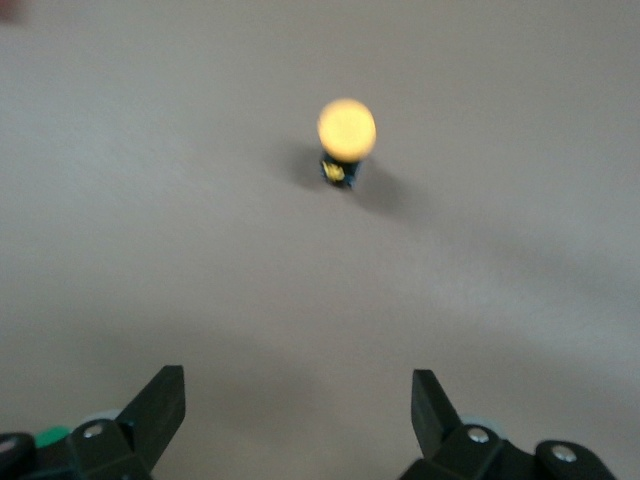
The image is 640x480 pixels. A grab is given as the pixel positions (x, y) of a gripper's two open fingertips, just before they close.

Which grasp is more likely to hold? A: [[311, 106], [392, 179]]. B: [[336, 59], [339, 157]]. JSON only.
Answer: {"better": "A", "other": "finger_hits_object"}

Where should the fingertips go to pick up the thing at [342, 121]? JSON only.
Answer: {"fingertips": [[306, 143], [385, 149]]}

